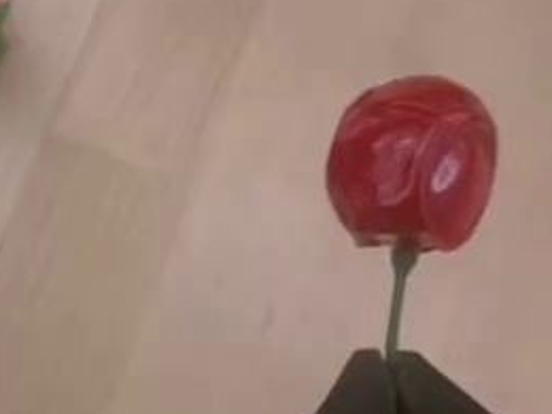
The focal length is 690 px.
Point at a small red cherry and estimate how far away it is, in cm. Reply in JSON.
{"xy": [412, 164], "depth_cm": 9.1}
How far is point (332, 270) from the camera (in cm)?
22.2
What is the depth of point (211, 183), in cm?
21.7
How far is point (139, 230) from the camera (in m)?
0.211
